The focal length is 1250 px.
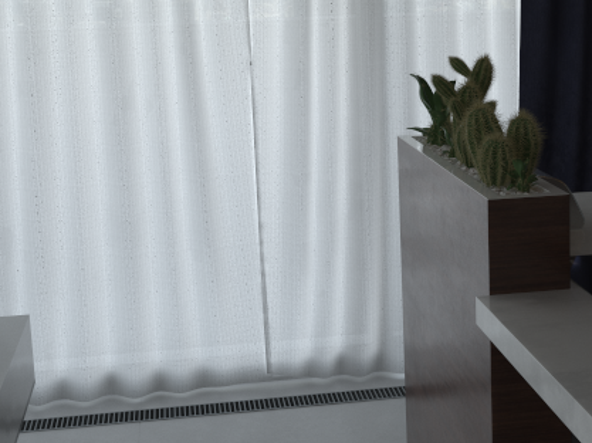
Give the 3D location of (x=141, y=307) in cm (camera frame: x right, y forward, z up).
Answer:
(-52, 432, -29)

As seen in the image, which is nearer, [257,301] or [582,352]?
[582,352]

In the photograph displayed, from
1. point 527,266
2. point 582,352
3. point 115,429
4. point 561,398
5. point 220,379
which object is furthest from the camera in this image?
point 220,379

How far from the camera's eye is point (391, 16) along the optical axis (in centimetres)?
425

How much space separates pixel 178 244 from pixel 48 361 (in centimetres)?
58

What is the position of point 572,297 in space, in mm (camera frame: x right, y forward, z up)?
(570, 2549, -156)

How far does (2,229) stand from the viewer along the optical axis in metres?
4.22

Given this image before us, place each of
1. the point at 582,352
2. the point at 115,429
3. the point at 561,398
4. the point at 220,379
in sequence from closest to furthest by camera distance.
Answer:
1. the point at 561,398
2. the point at 582,352
3. the point at 115,429
4. the point at 220,379

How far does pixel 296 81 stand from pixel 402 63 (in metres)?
0.37

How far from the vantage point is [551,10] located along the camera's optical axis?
4.21 m

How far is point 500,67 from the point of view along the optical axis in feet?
14.2

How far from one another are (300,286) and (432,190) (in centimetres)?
130

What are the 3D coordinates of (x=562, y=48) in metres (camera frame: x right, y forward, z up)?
(0.93, 4.28, 0.60)

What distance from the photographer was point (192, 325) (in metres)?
4.39

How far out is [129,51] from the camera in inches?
164

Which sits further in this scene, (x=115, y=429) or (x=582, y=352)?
(x=115, y=429)

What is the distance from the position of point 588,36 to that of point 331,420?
1.57 meters

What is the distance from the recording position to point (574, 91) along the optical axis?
4.27 metres

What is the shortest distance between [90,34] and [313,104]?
0.77 meters

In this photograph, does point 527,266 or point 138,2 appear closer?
point 527,266

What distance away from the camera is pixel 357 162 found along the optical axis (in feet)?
14.2

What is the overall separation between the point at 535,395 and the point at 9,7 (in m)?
2.33

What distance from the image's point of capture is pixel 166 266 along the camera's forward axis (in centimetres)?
431
